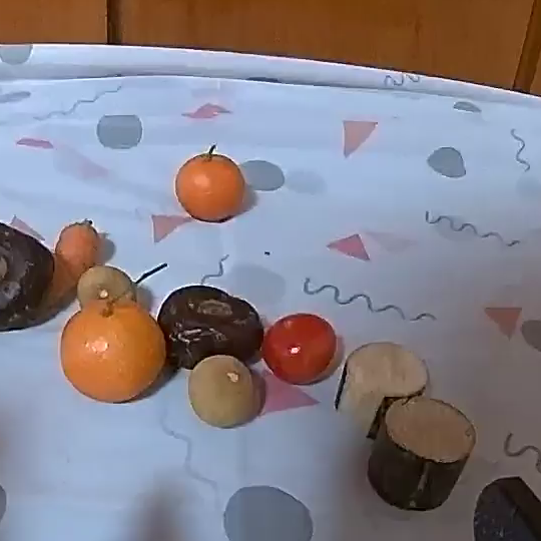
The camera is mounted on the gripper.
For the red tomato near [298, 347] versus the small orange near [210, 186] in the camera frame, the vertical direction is down.
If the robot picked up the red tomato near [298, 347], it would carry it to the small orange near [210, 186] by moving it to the left in the frame.
